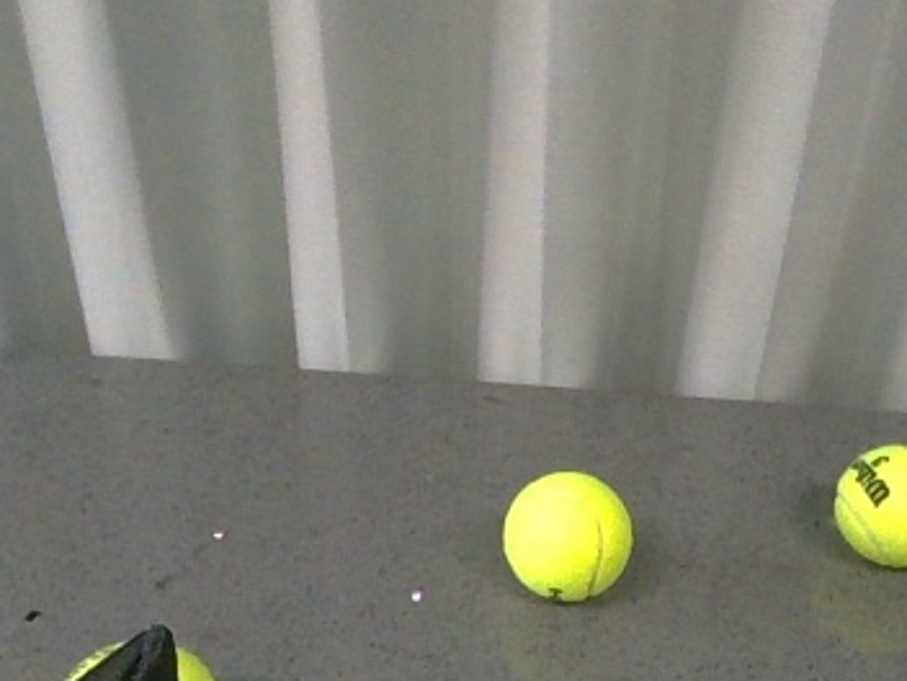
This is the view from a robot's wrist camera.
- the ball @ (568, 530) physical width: 7 centimetres
